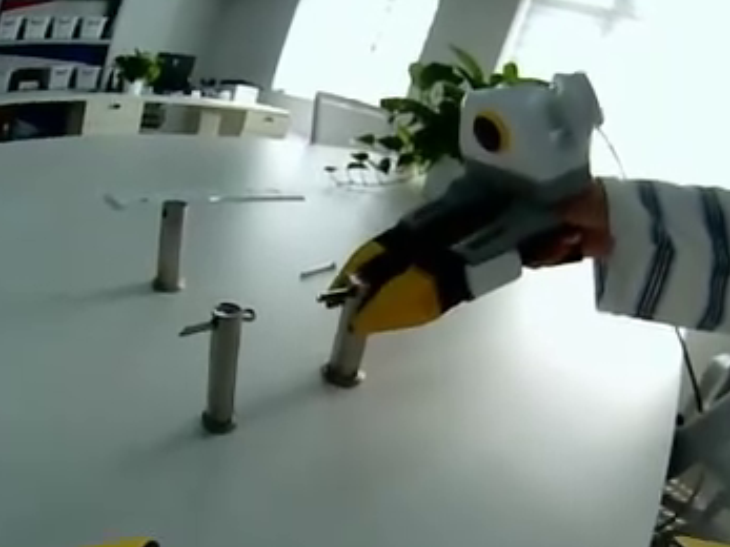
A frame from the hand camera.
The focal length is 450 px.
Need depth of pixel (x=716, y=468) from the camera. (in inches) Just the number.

10.3

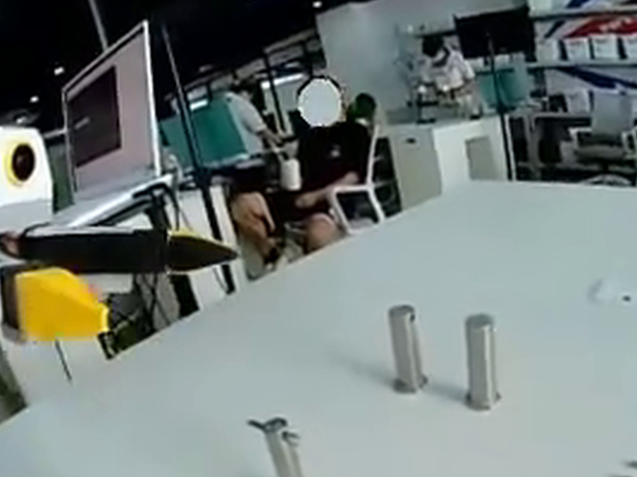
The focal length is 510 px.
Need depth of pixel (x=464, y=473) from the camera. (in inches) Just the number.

10.6

